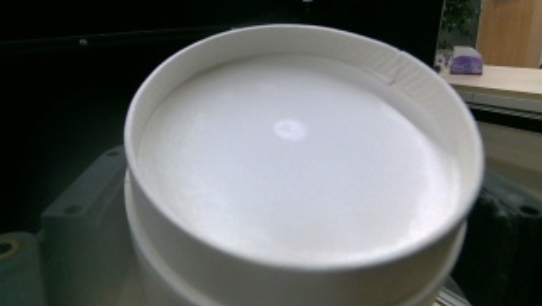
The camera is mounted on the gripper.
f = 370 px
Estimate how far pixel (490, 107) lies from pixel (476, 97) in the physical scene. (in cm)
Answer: 24.2 centimeters.
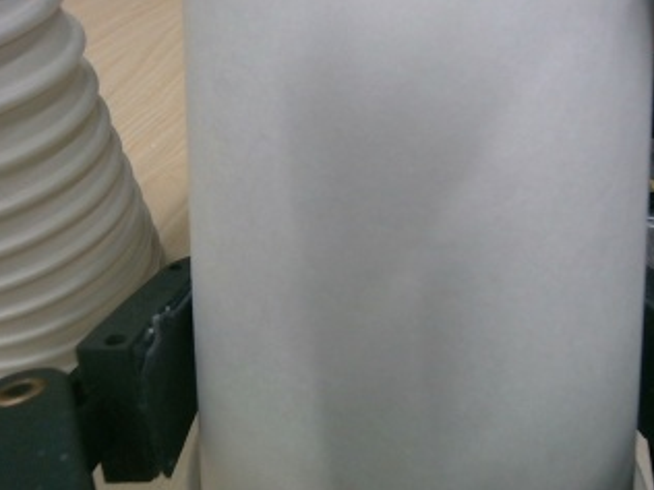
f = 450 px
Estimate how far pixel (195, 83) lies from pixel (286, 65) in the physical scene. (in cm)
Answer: 1.8 centimeters.
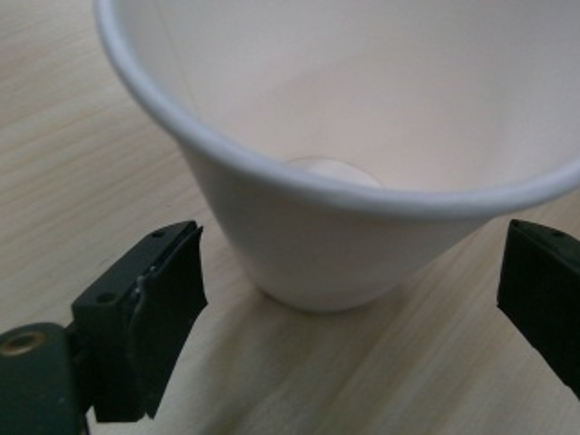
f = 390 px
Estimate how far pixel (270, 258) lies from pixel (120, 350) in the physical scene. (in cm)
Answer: 3.5 centimeters.
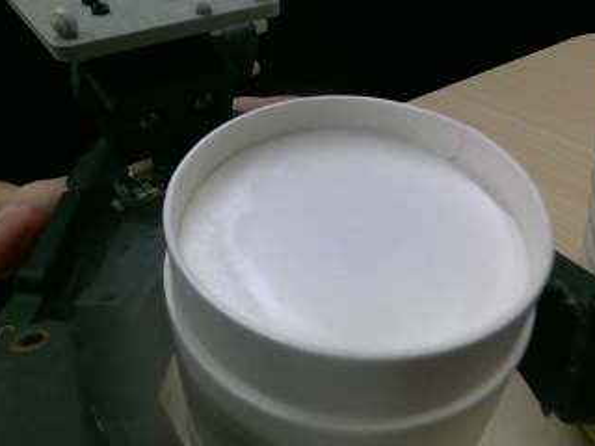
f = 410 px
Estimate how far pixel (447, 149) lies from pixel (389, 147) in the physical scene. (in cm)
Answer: 1.2 centimeters.
